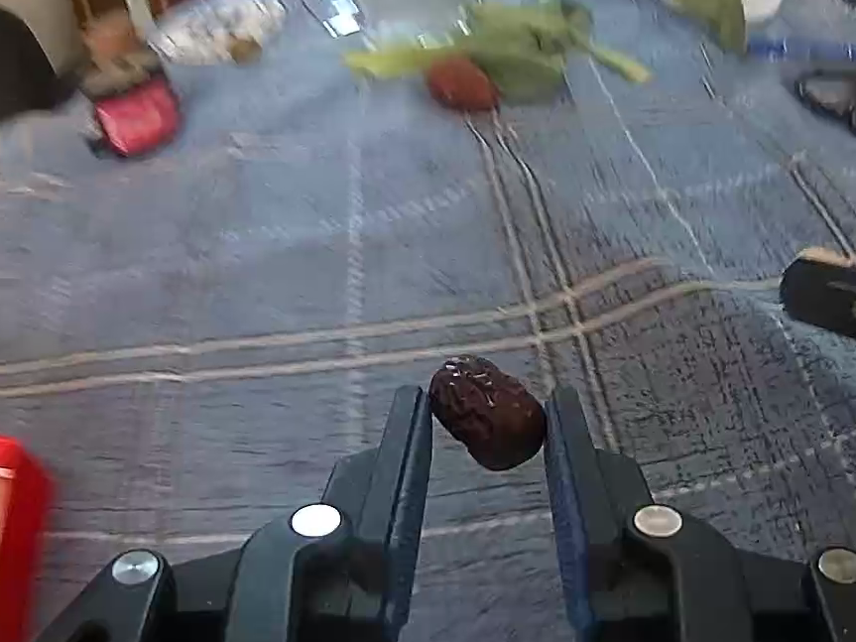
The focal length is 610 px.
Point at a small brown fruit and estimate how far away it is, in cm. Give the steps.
Position in the image: (501, 424)
Edge pixels: (457, 440), (518, 380)
Size in the image = √((518 − 457)² + (440 − 380)²) = 86 px
Actual size ≈ 1.7 cm
Distance from the camera = focal length × actual size ÷ size in the image = 610 × 1.7 ÷ 86 = 12.1 cm
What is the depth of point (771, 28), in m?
0.424
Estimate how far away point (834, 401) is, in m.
0.179
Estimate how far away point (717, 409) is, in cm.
19.4
